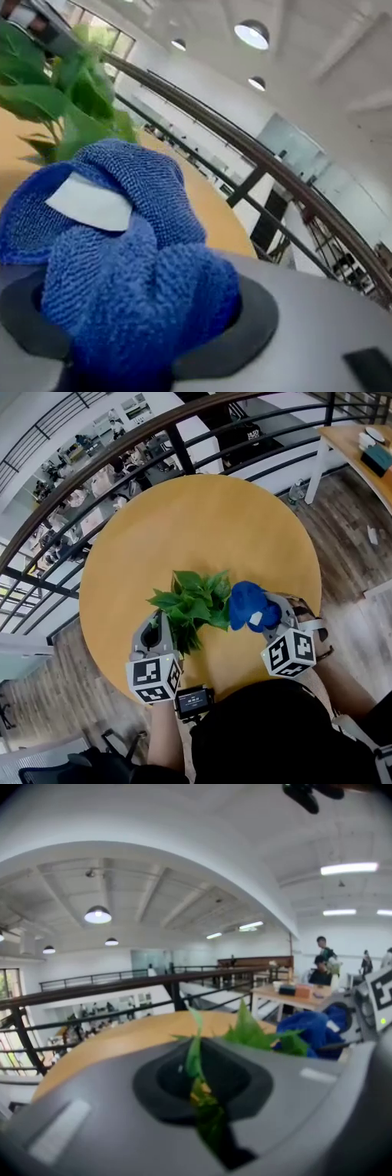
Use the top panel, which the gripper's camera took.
Between point x=249, y=2 and point x=23, y=151, which is nearer the lens?
(1) point x=249, y=2
(2) point x=23, y=151
(2) point x=23, y=151
Between point x=178, y=9 and point x=11, y=161, which is nearer the lens?
(1) point x=11, y=161
(2) point x=178, y=9
(1) point x=11, y=161
Between point x=118, y=209 and point x=21, y=149, which is nearer the lens?
(1) point x=118, y=209
(2) point x=21, y=149
(1) point x=118, y=209
quick q: point x=100, y=106 under 39cm from the cam?
(1) No
(2) Yes
(2) Yes
Estimate the real-world distance between point x=23, y=151 and point x=100, y=106.
(1) 26.6cm
(2) 12.2cm
(1) 26.6cm
